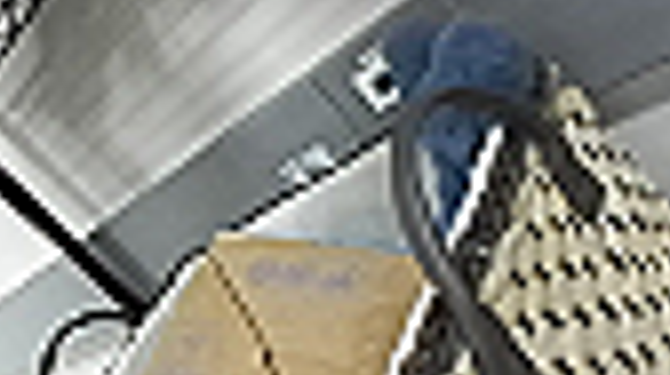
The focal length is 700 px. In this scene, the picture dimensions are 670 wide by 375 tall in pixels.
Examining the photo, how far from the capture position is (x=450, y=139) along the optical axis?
354 mm

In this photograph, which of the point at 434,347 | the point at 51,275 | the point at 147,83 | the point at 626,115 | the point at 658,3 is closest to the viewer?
the point at 434,347

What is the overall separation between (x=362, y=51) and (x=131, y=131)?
32.6 cm

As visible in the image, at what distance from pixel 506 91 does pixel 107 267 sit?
63.6 centimetres

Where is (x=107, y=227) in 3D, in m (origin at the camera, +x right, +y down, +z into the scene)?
(-0.266, 0.047, 0.797)

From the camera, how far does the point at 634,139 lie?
1.703 feet

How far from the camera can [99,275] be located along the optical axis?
2.632ft

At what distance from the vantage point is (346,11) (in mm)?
546

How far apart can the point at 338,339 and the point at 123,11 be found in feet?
1.48

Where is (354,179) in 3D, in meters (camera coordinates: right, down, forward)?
(0.013, -0.005, 0.462)

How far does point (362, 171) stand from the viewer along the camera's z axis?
455 mm

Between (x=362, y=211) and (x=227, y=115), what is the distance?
239mm

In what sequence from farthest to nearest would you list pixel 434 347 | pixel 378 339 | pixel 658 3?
1. pixel 658 3
2. pixel 378 339
3. pixel 434 347

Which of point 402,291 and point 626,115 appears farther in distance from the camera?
point 626,115

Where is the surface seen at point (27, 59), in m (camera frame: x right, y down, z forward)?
(-0.327, -0.136, 0.732)

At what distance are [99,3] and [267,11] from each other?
0.589 ft

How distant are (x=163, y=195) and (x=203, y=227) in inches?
2.08

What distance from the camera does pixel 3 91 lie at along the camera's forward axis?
0.78 meters

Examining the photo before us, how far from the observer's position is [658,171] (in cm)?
52.5

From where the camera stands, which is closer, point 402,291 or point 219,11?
point 402,291

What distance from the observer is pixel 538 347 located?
0.28m

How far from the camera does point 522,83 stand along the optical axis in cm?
34.2

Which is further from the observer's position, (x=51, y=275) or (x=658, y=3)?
(x=51, y=275)
